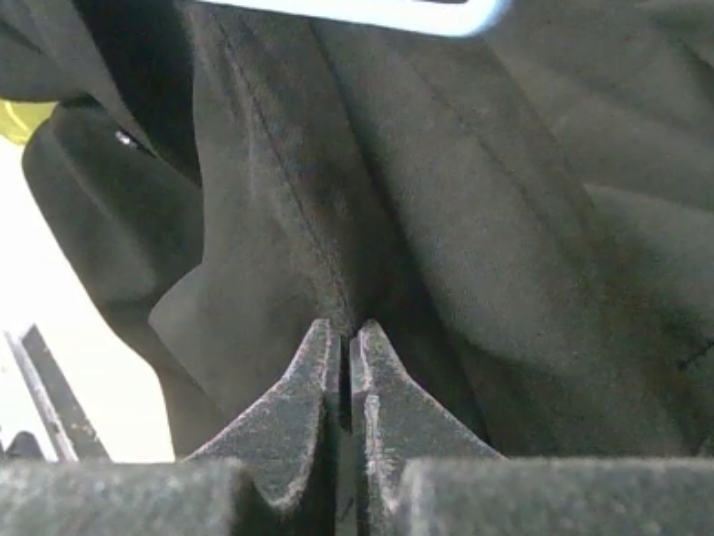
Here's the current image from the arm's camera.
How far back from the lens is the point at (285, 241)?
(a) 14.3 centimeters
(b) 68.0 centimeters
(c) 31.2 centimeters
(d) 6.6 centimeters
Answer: a
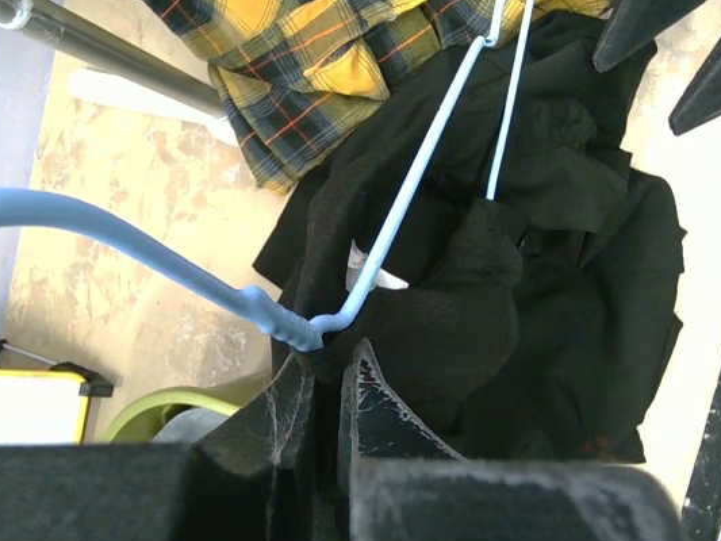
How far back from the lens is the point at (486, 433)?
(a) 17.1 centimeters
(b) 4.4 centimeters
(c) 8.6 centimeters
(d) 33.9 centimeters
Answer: d
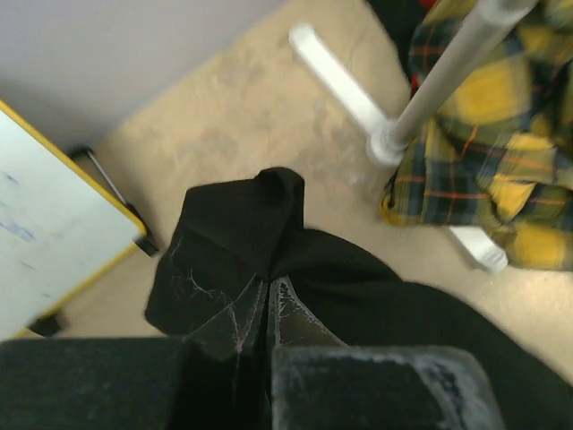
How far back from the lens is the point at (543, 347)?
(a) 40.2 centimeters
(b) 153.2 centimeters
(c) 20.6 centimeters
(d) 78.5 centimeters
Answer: a
